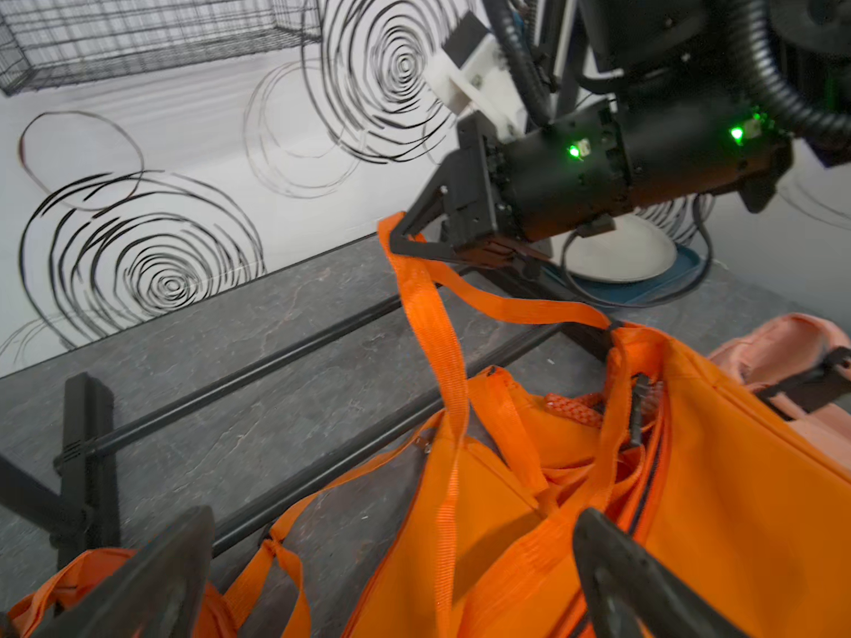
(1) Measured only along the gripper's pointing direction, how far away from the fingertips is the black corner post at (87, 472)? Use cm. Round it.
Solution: 19 cm ahead.
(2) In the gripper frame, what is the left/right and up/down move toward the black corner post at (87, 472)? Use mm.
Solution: Shift 292 mm to the left and 202 mm down.
